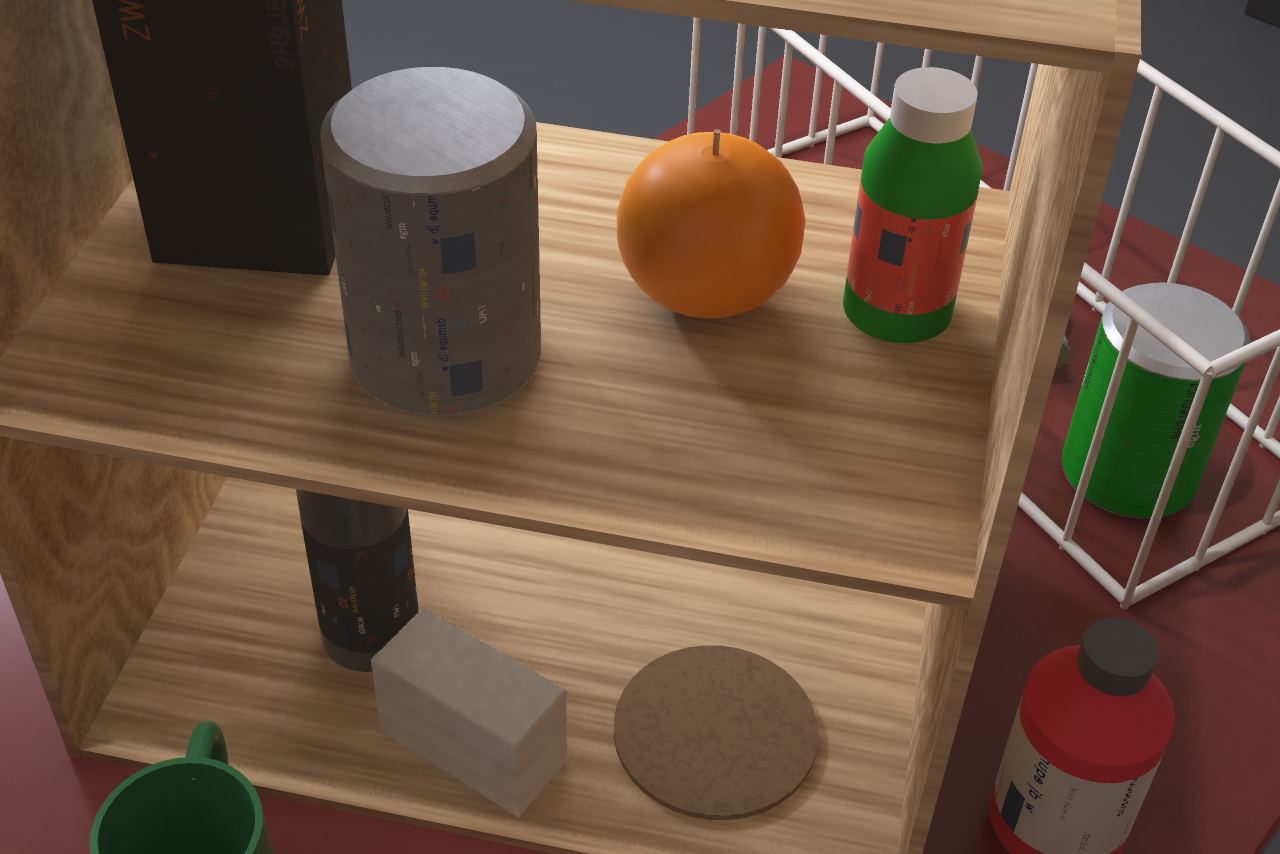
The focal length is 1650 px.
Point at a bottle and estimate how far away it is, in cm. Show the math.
Location: (915, 210)
Endpoints: (889, 340), (941, 68)
Apparent span = √((941 − 889)² + (340 − 68)²) = 277 px
Real span ≈ 10.9 cm
Distance from the camera = focal length × real span ÷ apparent span = 1650 × 10.9 ÷ 277 = 64.9 cm
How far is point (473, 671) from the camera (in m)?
0.730
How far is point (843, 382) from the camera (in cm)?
63.9
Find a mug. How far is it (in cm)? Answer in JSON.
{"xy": [184, 806], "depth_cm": 69.2}
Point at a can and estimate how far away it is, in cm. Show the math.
Location: (436, 238)
Endpoints: (426, 67), (435, 416)
Apparent span = √((435 − 426)² + (416 − 67)²) = 349 px
Real span ≈ 12.6 cm
Distance from the camera = focal length × real span ÷ apparent span = 1650 × 12.6 ÷ 349 = 59.6 cm
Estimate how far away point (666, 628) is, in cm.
82.1
